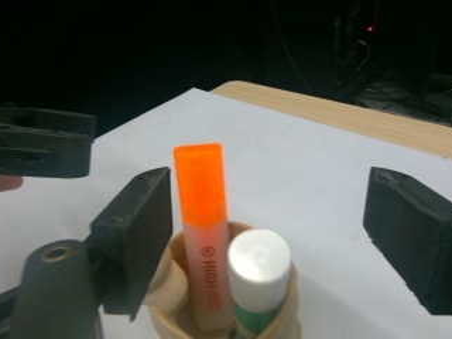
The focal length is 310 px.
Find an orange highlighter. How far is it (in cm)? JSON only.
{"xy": [198, 158], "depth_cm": 14.7}
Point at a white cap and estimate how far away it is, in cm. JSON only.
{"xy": [259, 257], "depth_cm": 11.9}
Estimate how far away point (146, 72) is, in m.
1.117
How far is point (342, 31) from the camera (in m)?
1.619
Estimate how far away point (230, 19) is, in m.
1.349
